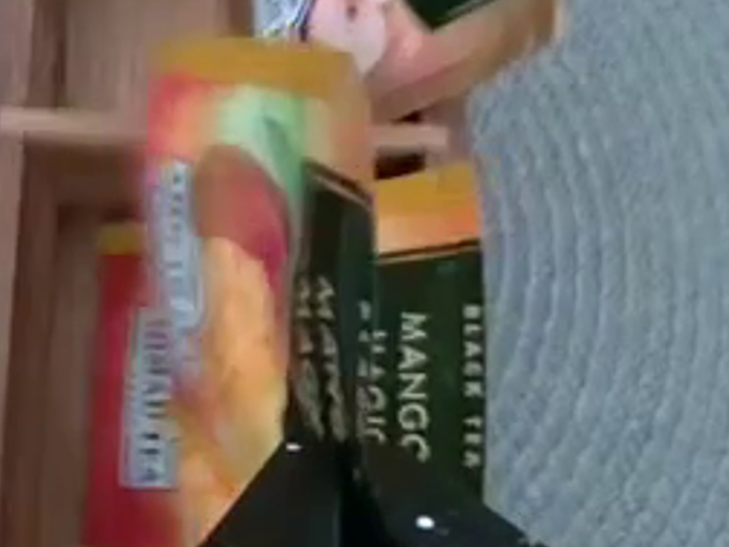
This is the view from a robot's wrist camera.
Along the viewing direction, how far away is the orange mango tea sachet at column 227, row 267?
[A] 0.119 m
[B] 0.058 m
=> A
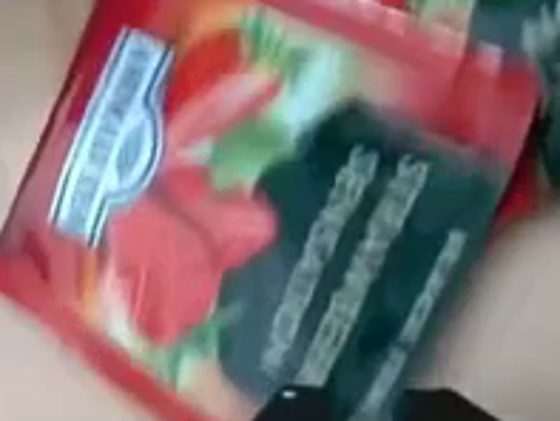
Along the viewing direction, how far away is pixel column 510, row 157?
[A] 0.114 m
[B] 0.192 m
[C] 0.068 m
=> A
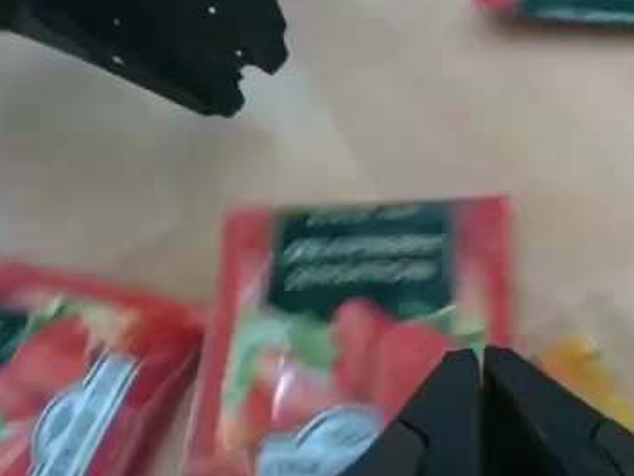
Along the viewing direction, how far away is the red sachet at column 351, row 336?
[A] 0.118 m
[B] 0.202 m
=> A
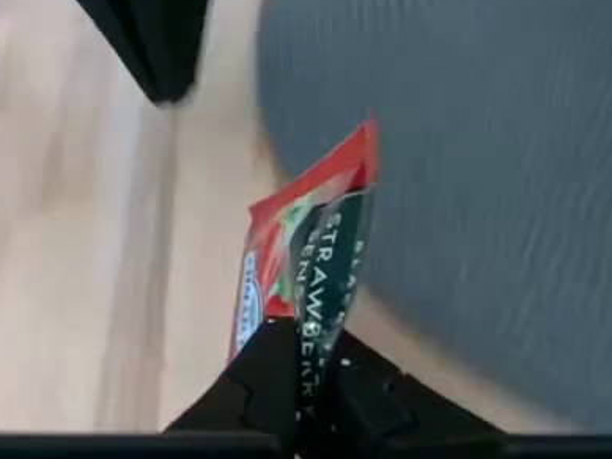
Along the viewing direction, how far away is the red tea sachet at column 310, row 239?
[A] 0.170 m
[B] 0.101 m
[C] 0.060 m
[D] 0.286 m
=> B
